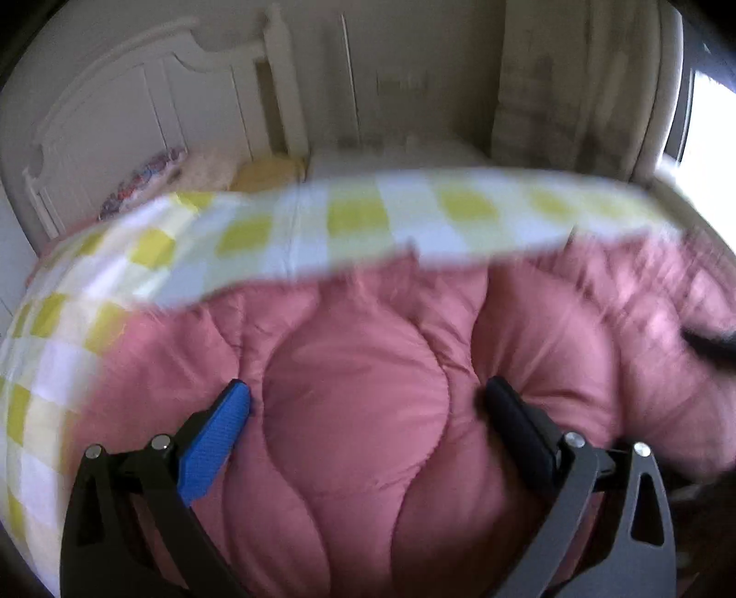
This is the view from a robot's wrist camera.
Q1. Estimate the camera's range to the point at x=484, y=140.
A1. Roughly 921 mm.

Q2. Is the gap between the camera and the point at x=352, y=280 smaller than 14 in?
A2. yes

